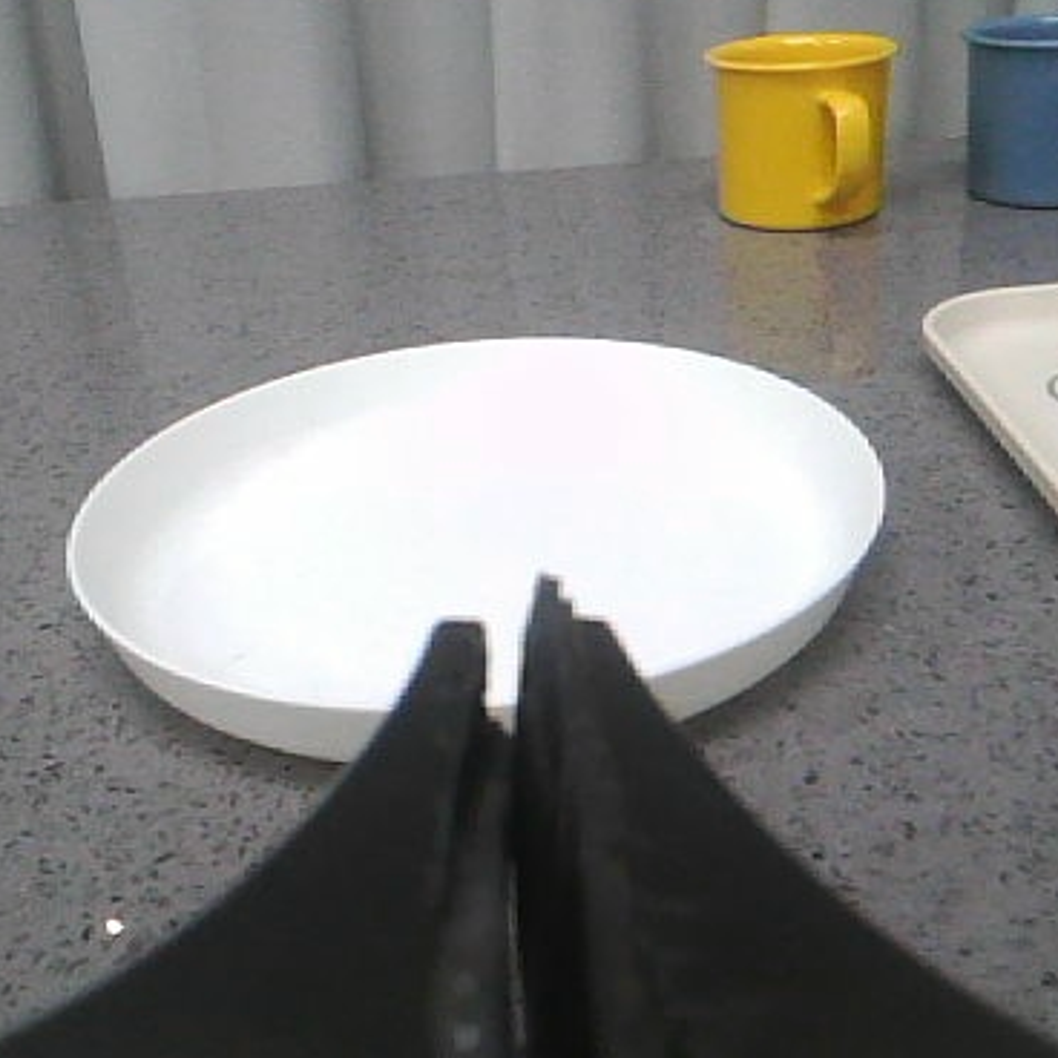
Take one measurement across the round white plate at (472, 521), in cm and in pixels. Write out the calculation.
Actual span ≈ 17.4 cm
Edge pixels: (72, 592), (887, 490)
Span in the image = √((887 − 72)² + (592 − 490)²) = 821 px
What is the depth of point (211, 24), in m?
0.698
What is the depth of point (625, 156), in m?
0.729
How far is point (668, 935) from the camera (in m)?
0.071
